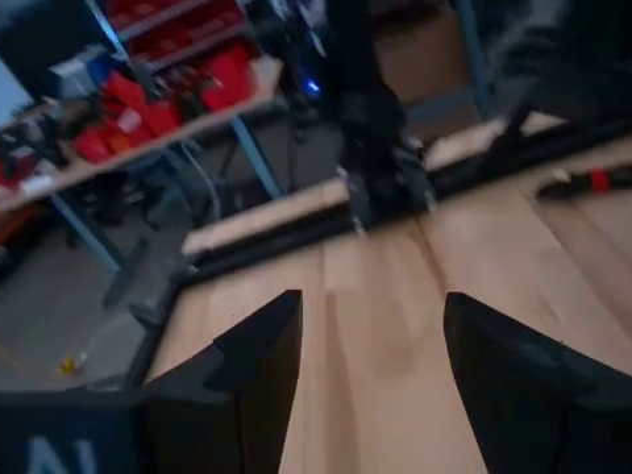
<question>If I'm looking through this camera, how far away is the point at (262, 353)? In millimeters, please.</question>
<answer>71</answer>
<question>How much depth separates the point at (357, 346) from the point at (134, 256)? In millimeters, please.</question>
<answer>2508</answer>
<question>Report the depth value at the point at (342, 92). In millimeters, please.</question>
<answer>530</answer>
<question>Could you work out the distance between the point at (568, 58) and the point at (262, 353)? In millimeters, please.</question>
<answer>378</answer>
<question>Does the point at (599, 198) fall at a range of less than 910 mm from the camera? Return a boolean.</question>
<answer>True</answer>
<question>Depth check: is the point at (568, 58) in front of the point at (216, 30) from the camera's point of view? Return a boolean.</question>
<answer>True</answer>
<question>dist the point at (342, 92) to the point at (357, 346)? In millimeters, please.</question>
<answer>307</answer>
